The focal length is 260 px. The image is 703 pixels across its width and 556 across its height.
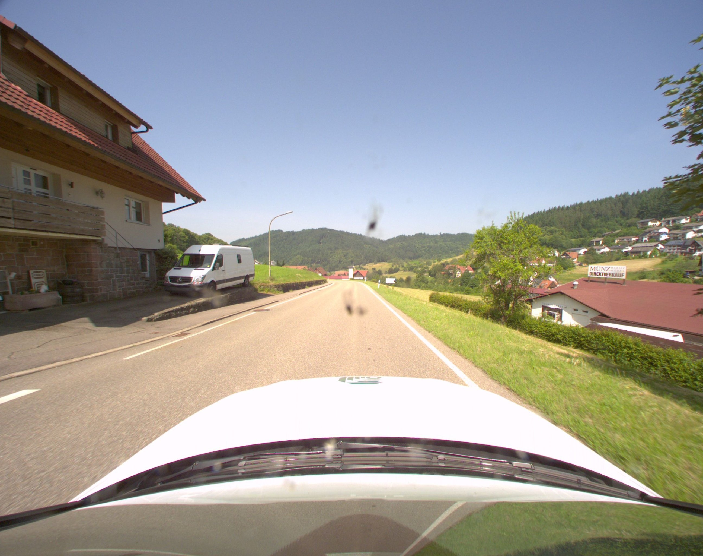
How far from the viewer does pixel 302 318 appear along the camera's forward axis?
990 cm

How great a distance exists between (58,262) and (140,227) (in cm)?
455

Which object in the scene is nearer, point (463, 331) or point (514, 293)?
point (463, 331)

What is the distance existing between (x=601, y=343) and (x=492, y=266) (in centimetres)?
794

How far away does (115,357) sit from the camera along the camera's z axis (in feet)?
17.7

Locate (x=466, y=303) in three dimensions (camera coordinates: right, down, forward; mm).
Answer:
(12711, 3137, 30343)

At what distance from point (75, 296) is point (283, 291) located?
1476cm

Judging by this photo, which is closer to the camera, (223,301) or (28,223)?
(28,223)

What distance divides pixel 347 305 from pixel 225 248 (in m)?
7.46

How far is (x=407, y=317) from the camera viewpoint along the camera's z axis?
31.3ft

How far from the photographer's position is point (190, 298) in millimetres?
12178

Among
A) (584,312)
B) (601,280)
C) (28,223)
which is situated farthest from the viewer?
(601,280)

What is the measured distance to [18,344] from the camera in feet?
18.3

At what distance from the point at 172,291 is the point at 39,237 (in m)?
4.33

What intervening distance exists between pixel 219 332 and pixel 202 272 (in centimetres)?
623

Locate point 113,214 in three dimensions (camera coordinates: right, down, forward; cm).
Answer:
(-1103, -276, 1195)

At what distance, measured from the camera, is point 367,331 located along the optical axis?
289 inches

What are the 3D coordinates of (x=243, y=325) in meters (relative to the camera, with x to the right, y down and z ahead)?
(-3.69, 1.59, 8.56)

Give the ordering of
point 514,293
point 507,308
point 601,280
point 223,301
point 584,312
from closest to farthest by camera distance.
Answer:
point 223,301 → point 514,293 → point 507,308 → point 584,312 → point 601,280

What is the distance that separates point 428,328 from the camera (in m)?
7.45

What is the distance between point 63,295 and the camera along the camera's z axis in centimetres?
943

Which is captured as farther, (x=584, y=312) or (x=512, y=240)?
(x=584, y=312)

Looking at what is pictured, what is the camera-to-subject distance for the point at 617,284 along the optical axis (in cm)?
3217
